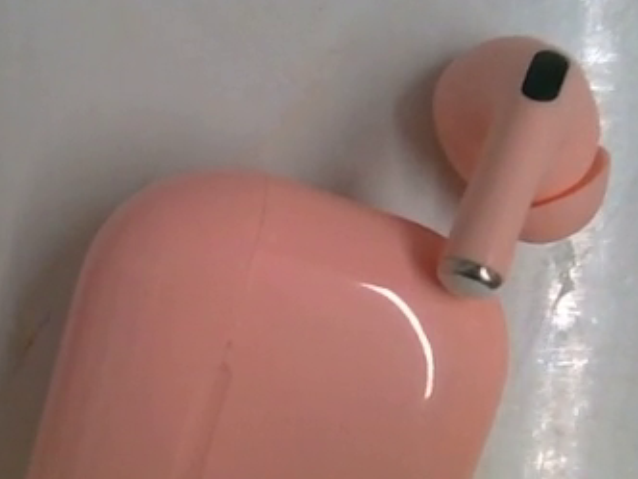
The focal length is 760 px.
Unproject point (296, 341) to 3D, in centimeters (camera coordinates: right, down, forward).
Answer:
(-0.2, 0.9, 6.6)

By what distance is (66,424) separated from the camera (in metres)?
0.07

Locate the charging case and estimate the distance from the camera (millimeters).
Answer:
(252, 453), 66 millimeters

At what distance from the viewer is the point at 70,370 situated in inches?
2.59

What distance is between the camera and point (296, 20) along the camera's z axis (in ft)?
0.28

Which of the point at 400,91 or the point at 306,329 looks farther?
the point at 400,91

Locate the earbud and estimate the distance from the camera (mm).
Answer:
(512, 164), 71 mm

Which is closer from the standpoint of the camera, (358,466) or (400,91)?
(358,466)

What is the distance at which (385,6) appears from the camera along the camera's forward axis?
8.8 centimetres

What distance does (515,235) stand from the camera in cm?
7.1

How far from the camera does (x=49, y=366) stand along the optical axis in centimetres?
8.4

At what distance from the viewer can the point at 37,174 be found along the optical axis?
8.2 centimetres

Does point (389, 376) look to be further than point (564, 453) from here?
No

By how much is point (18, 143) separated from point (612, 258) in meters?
0.07

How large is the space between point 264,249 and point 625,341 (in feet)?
0.17

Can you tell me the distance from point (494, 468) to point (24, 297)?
6.0 centimetres

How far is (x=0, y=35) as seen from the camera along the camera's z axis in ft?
0.26

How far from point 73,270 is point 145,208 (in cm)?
2.1

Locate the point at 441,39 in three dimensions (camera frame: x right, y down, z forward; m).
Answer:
(0.013, -0.022, 0.089)
